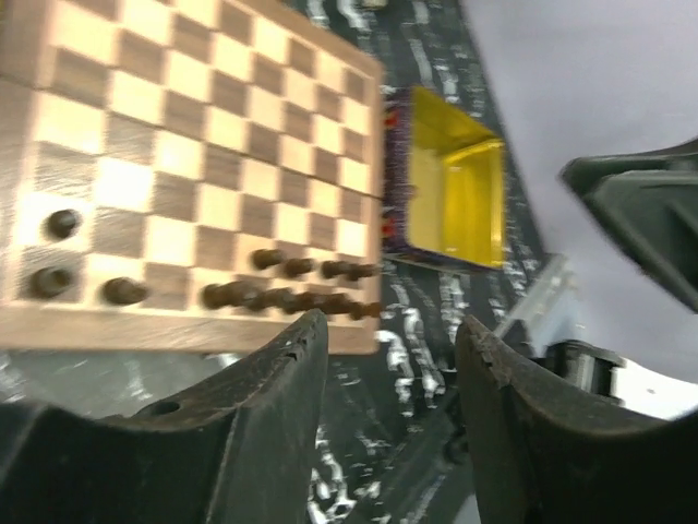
How far does the board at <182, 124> sit to either side of the jaws? Report lengths in centimetres. left 14.3 centimetres
How far in the gripper's pointing direction does the dark pawn at <124, 292> lie beyond the fingertips? Report lengths in centimetres. 7.2 centimetres
The dark pawn at <124, 292> left of the gripper? yes
With 9.4 centimetres more along my pointing direction, would I still be short of the board? yes
